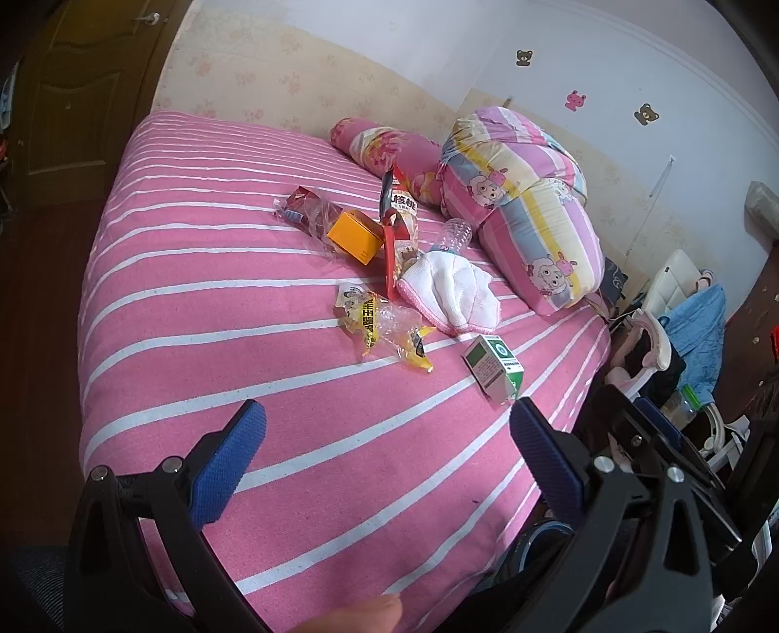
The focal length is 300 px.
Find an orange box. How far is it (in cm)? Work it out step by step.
Location: (354, 237)
Edge pixels: (336, 221), (379, 250)
Span in the image = √((379 − 336)² + (250 − 221)²) = 52 px
Physical span ≈ 7.3 cm
Depth = focal length × physical span / span in the image = 300 × 7.3 / 52 = 42.1 cm
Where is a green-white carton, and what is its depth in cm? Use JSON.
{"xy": [494, 368], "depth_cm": 34.9}
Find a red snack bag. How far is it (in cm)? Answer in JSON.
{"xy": [397, 224], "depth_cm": 39.0}
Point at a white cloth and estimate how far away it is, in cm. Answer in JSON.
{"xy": [451, 290], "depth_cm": 42.2}
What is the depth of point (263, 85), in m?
1.093
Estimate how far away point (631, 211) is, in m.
1.284
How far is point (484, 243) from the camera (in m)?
0.852
